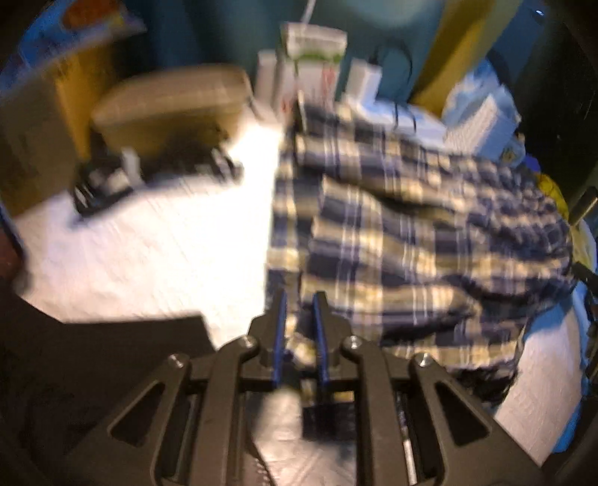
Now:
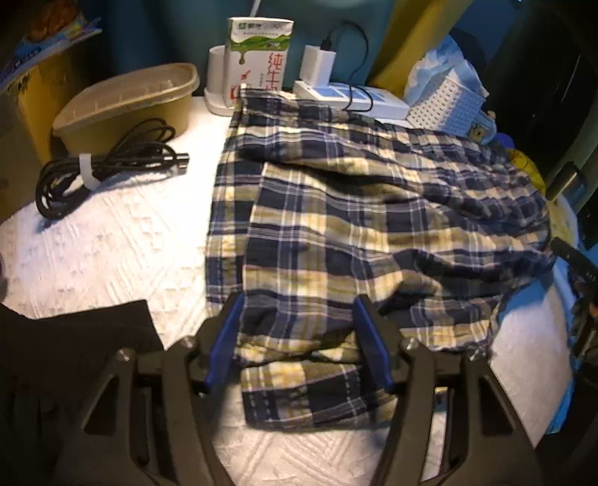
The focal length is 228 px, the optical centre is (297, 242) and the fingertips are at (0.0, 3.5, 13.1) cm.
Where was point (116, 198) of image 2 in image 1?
[164, 202]
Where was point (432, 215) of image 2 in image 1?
[476, 242]
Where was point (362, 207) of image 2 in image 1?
[413, 230]
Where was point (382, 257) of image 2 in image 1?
[430, 279]
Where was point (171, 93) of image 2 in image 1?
[225, 99]
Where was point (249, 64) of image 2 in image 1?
[302, 76]
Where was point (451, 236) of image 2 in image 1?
[490, 263]
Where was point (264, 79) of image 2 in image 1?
[316, 94]
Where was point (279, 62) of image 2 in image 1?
[331, 77]
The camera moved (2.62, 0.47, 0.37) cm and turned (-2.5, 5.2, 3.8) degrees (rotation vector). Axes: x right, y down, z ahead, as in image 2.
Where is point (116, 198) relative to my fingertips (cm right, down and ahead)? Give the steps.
In image 1: (164, 202)
Lens distortion: too large to triangulate
Depth by eye: about 13.7 cm
Right of the camera: about -14.3 cm
Down from the camera: about -3.4 cm
From the fingertips = (right, down, depth) - fingertips = (-14.3, -3.4, 13.7) - (0.0, 3.5, 13.1) = (-14.3, -6.9, 0.6) cm
Is that point where the fingertips would close? no
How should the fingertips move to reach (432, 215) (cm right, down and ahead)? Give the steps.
In image 1: (476, 242)
Lens distortion: too large to triangulate
Depth by eye: about 14.6 cm
Right of the camera: about 10.0 cm
Down from the camera: about -2.0 cm
From the fingertips = (right, down, depth) - fingertips = (10.0, -2.0, 14.6) - (0.0, 3.5, 13.1) = (10.0, -5.5, 1.5) cm
Is that point where the fingertips would close? no
